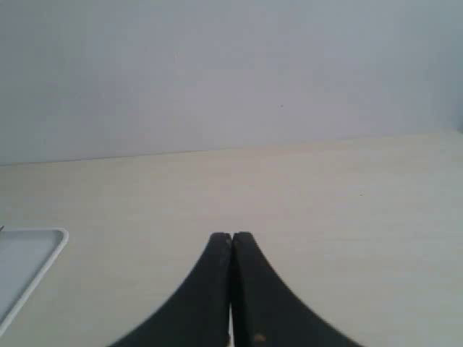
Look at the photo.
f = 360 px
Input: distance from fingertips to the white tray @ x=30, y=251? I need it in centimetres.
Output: Distance is 42.8 centimeters.
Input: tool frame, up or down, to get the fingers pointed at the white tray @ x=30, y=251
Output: You'd move down.
